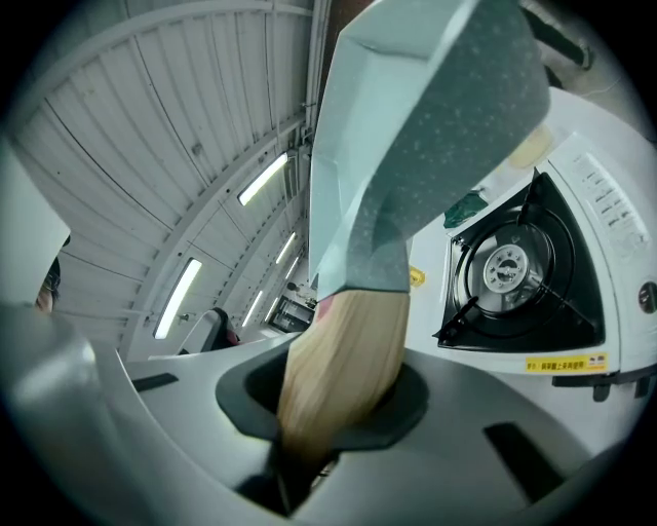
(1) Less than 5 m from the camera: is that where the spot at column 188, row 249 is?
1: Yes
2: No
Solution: 1: Yes
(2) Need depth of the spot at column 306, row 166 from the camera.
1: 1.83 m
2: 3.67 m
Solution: 2: 3.67 m
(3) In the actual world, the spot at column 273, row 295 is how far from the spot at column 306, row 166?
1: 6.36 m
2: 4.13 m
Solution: 2: 4.13 m
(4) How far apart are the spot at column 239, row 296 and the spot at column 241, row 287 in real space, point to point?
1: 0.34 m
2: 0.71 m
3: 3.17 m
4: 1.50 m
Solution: 1: 0.34 m
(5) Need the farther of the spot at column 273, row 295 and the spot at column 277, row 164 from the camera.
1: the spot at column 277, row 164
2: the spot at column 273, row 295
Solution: 2: the spot at column 273, row 295
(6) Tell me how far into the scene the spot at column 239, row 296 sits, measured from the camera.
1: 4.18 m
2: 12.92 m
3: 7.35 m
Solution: 1: 4.18 m
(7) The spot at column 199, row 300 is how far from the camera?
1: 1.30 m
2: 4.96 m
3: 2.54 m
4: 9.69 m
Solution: 3: 2.54 m
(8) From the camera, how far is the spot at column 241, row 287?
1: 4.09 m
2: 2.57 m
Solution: 1: 4.09 m
